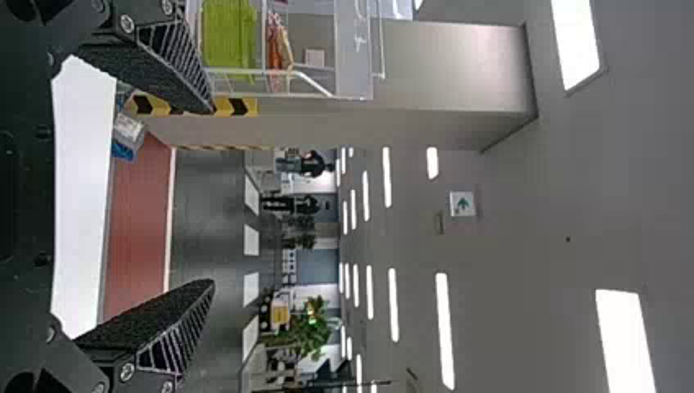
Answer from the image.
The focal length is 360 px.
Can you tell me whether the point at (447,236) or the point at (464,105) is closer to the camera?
point at (464,105)
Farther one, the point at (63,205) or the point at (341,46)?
point at (341,46)
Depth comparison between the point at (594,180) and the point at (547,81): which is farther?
point at (547,81)
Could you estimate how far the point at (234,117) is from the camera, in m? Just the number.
2.36
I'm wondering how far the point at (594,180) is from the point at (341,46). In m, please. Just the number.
1.59
